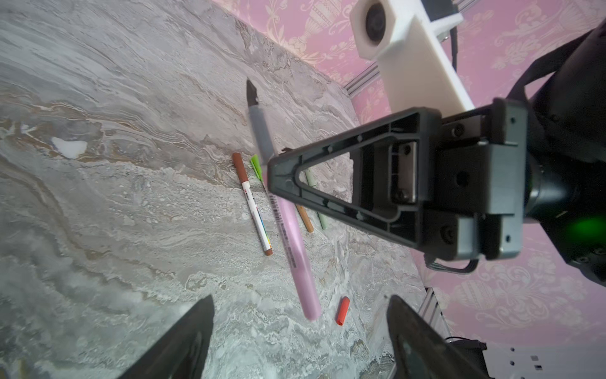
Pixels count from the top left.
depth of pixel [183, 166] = 0.251 metres
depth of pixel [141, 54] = 0.265 metres
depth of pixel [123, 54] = 0.248 metres
